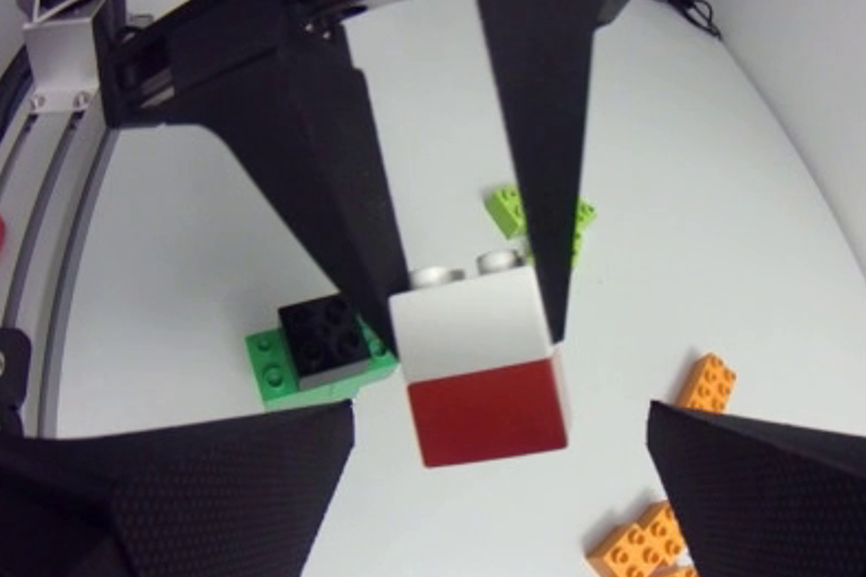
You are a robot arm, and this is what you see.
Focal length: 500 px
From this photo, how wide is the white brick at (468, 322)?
~0.7 inches.
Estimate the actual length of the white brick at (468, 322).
~1.2 inches.
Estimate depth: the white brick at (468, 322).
~4.0 inches.
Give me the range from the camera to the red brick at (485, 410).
~4.0 inches.
